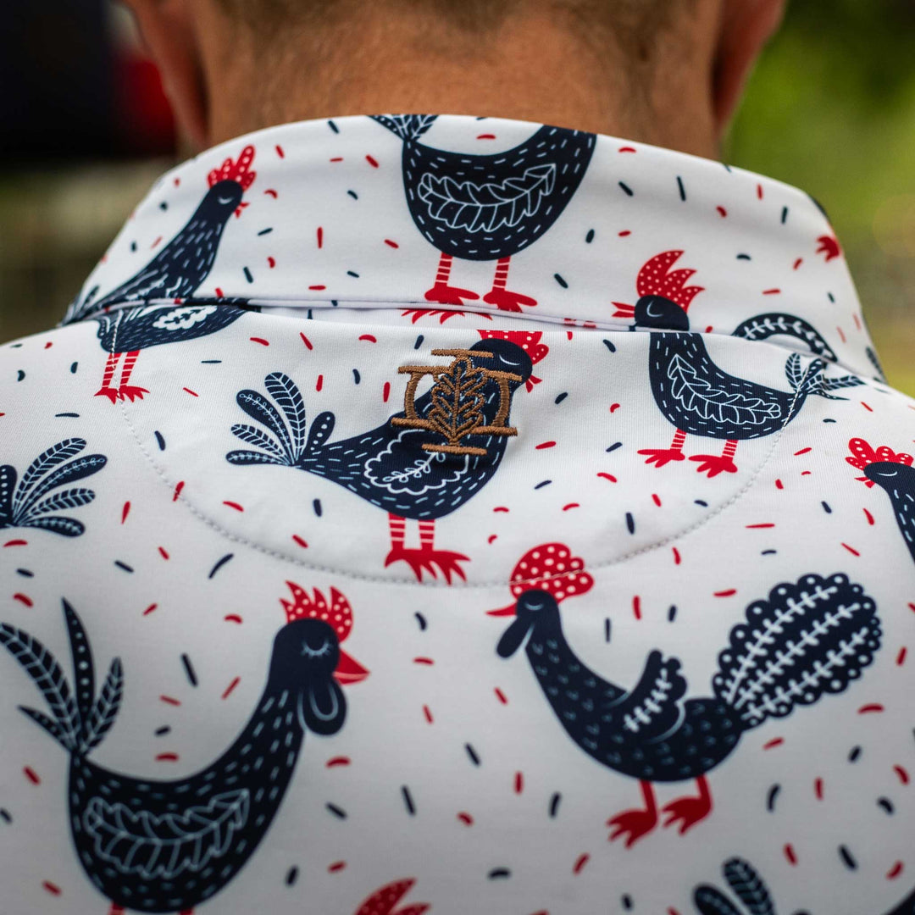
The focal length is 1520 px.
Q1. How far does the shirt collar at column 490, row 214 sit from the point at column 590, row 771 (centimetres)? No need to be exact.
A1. Roughly 13 centimetres.

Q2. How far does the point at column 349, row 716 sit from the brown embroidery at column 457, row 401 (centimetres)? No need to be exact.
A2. Roughly 8 centimetres.

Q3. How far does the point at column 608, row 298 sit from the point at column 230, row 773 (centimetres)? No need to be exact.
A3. Roughly 14 centimetres.

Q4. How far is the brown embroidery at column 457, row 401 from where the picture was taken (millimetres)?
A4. Roughly 347 millimetres.

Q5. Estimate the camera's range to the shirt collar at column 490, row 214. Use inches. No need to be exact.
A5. Roughly 14 inches.

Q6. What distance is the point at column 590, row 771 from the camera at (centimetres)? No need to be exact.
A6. Roughly 32 centimetres.

